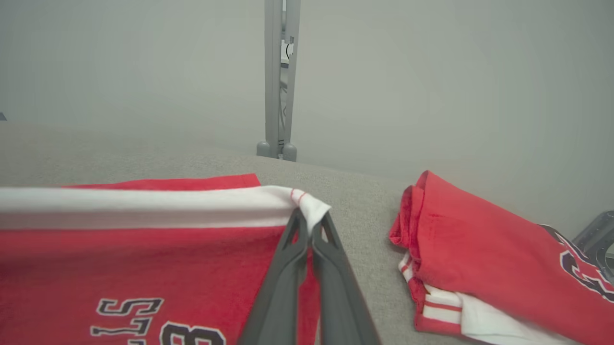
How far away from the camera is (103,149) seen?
12.86 inches

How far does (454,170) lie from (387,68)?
33.2 centimetres

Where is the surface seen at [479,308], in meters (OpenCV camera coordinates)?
(0.129, 0.087, 0.173)

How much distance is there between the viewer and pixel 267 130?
65.9 cm

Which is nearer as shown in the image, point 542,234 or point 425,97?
point 542,234

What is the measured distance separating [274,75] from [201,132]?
27.5 cm

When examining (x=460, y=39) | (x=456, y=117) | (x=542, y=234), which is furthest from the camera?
(x=456, y=117)

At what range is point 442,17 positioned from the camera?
17.85 inches

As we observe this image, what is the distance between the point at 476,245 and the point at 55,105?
109.9cm

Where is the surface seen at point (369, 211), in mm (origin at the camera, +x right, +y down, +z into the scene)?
(74, 23, 282)

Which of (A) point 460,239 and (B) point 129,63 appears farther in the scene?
(B) point 129,63

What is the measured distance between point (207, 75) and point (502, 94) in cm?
69.3

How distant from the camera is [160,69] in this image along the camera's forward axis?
0.594 meters

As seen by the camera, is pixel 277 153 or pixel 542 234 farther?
pixel 277 153

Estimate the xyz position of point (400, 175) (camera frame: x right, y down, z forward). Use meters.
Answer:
(0.267, -0.049, 0.675)

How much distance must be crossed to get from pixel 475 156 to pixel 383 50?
35.9 centimetres

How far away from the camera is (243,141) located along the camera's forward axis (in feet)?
2.254

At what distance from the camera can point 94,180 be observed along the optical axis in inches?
10.42

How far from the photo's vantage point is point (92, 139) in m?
0.350

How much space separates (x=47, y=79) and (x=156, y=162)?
0.709 meters

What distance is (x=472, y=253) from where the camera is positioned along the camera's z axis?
205mm

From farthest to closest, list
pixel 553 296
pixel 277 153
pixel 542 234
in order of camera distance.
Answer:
pixel 277 153, pixel 542 234, pixel 553 296

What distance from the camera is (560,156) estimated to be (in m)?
0.561
